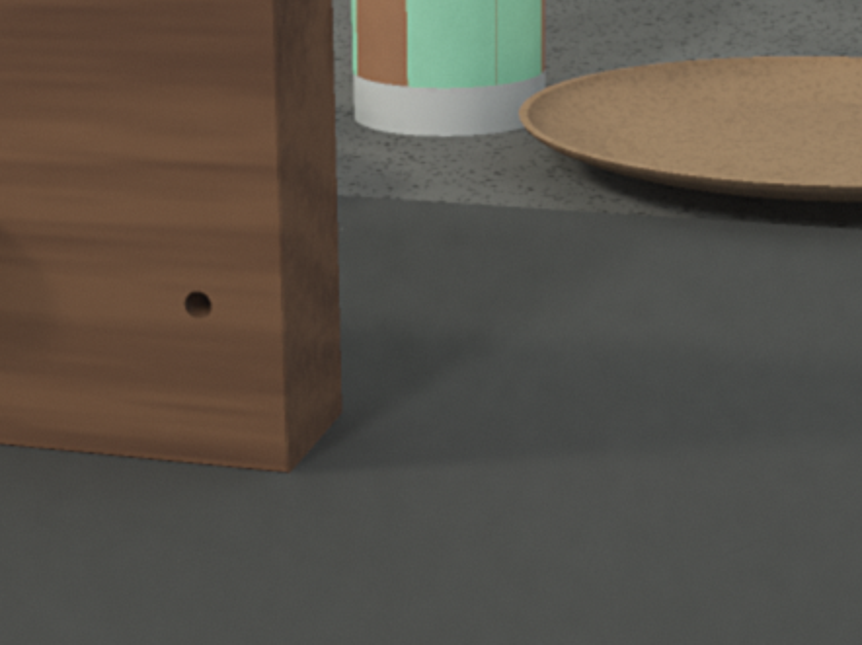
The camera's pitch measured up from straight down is 72 deg.
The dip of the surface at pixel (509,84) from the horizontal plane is 89 deg.
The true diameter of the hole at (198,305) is 0.005 meters.
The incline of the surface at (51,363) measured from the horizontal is 90 deg.
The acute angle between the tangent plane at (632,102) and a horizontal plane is 17 deg.
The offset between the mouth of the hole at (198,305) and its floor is 0.008 meters.
